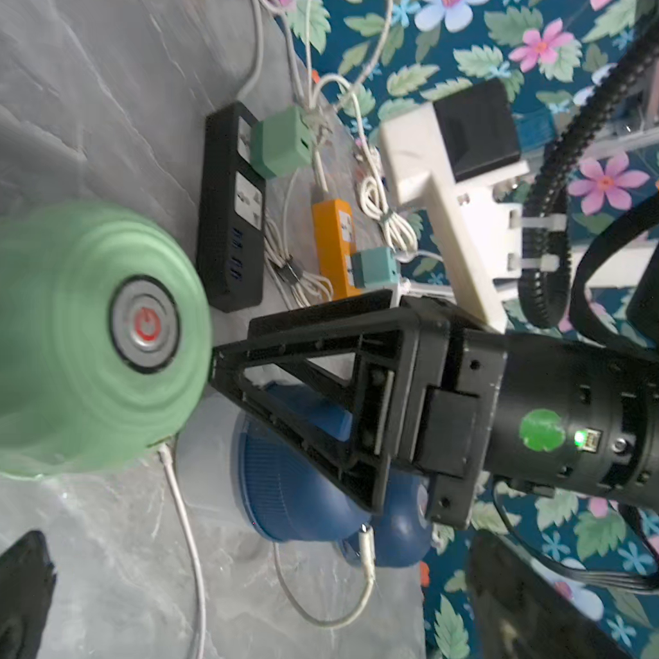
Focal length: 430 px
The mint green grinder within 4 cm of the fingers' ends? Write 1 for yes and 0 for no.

0

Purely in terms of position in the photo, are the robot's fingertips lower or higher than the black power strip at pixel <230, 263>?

lower

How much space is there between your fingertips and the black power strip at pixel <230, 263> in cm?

23.2

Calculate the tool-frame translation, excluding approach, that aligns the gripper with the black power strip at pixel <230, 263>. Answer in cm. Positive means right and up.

(-2.7, -2.6)

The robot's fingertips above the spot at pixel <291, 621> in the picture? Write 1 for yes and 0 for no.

1

